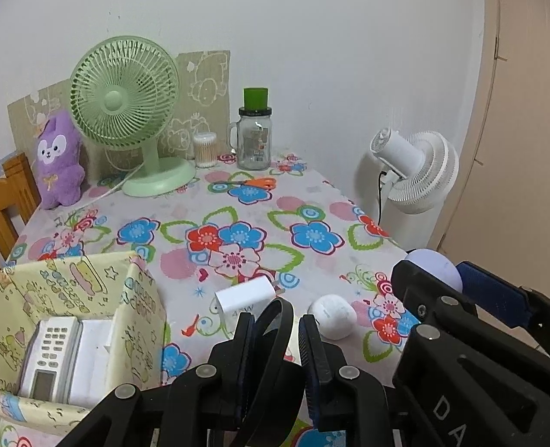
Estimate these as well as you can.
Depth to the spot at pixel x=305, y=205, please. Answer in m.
approximately 0.475 m
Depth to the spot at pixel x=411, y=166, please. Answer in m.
approximately 0.700 m
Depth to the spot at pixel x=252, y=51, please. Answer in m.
approximately 0.562 m
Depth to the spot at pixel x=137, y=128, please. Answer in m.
approximately 0.386 m
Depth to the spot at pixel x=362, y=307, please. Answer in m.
approximately 0.284 m
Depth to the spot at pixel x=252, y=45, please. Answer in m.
approximately 0.553 m
